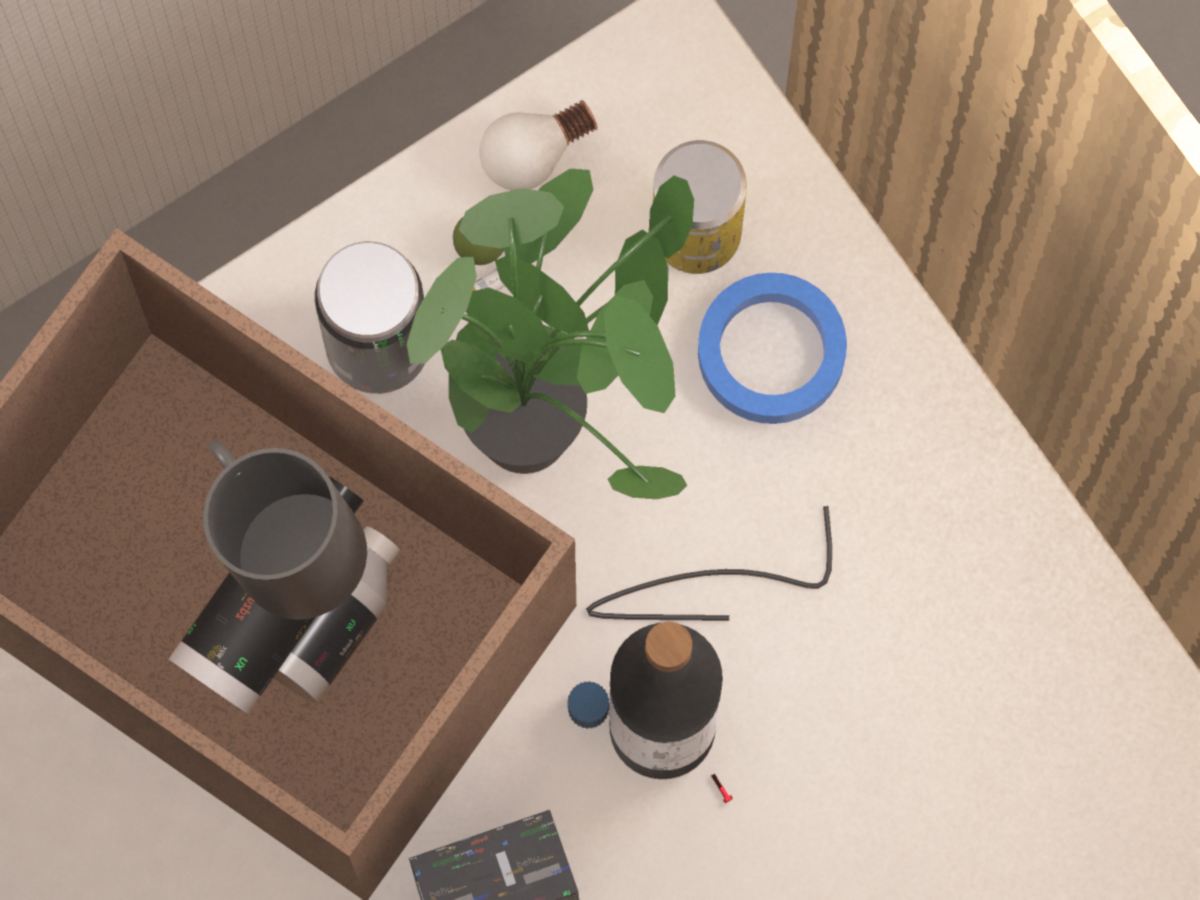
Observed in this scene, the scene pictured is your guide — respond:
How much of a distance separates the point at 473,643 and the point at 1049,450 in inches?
29.29

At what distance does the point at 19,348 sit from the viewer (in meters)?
3.905

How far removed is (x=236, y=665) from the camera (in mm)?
3026

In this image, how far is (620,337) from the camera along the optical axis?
2.868 meters

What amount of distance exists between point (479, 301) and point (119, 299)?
0.939 feet

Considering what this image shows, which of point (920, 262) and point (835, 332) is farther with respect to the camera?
point (920, 262)

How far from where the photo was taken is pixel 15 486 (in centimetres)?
312.1

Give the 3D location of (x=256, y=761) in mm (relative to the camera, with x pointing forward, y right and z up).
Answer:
(3128, -244, -221)

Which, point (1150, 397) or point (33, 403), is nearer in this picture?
point (33, 403)

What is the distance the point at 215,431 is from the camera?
3.186m

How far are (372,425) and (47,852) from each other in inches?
16.02

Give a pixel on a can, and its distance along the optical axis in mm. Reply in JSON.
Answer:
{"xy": [712, 203], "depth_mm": 3102}

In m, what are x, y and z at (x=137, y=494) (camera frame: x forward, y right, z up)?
(3.174, -0.333, -0.032)

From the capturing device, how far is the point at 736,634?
10.344 feet

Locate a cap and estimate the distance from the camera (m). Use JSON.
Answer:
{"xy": [588, 704], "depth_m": 3.115}

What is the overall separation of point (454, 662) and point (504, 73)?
956mm

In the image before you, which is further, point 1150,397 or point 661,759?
point 1150,397

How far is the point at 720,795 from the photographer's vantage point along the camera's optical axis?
10.253 ft

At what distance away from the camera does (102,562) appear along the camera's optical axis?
3.162 metres
